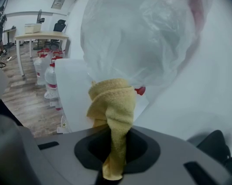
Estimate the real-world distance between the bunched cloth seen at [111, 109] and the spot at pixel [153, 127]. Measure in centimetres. 30.8 centimetres.
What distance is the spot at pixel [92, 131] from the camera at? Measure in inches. 3.0 inches.
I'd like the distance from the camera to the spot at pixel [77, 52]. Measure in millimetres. 716 millimetres.
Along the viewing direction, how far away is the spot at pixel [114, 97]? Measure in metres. 0.087 metres.
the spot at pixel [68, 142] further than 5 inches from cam No.
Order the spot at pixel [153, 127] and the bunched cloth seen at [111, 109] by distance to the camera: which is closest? The bunched cloth seen at [111, 109].
